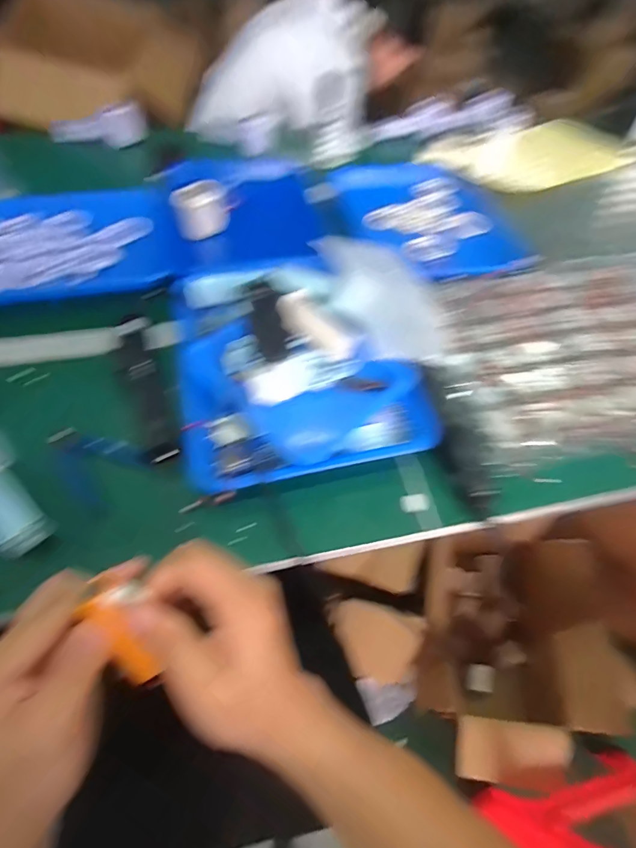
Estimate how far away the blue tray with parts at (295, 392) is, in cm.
48.4
